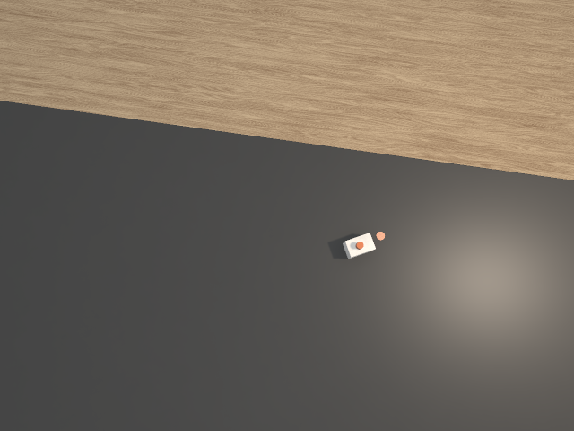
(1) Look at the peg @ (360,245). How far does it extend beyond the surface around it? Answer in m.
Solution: 0.019 meters
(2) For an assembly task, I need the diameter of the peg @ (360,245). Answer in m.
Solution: 0.019 meters
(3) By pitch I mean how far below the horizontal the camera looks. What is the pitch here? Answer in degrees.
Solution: 80 degrees
